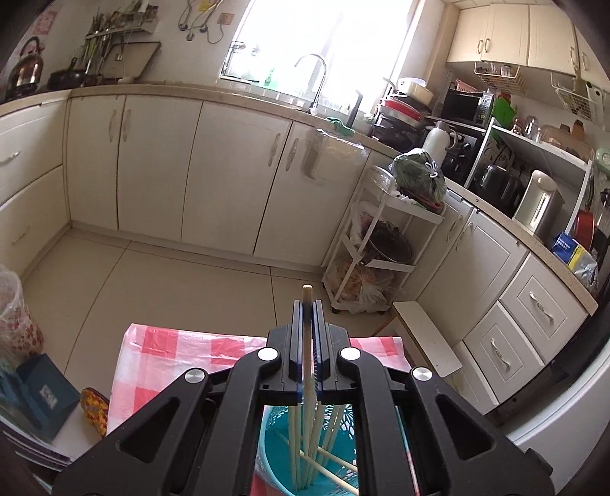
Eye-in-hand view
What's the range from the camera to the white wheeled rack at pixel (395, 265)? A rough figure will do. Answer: 100 cm.
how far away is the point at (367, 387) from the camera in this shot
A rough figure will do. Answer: 6 cm.
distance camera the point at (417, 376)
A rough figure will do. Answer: 6 cm.
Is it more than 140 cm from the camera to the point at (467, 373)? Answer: No.
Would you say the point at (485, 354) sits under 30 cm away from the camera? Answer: No.
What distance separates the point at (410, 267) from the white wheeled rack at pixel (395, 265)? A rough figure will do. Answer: 10 cm.
